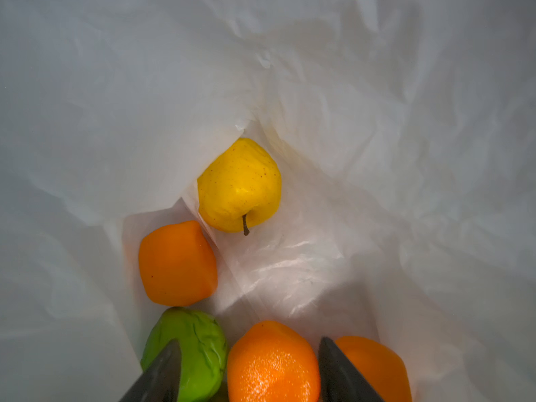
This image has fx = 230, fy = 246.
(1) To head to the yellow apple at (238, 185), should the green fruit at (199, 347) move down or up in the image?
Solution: up
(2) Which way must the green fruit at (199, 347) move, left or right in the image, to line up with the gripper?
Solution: right
